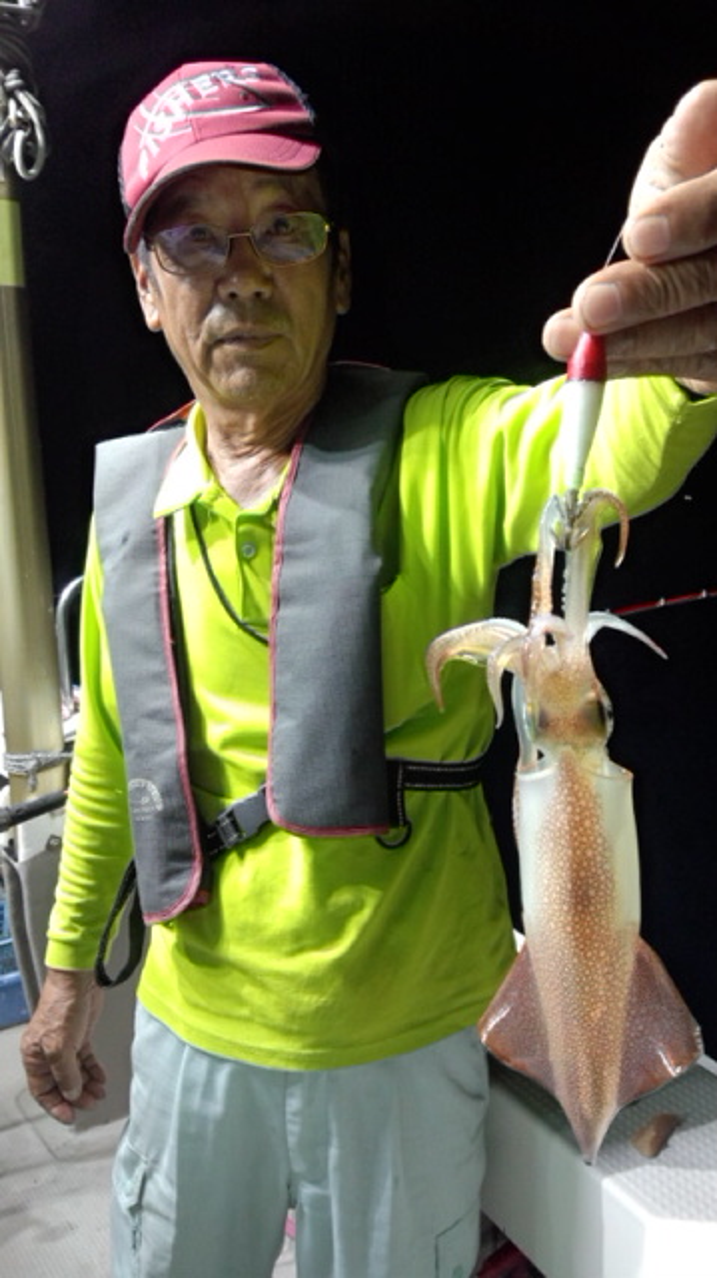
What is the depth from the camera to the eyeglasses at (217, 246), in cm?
80.0
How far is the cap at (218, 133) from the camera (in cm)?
79.5
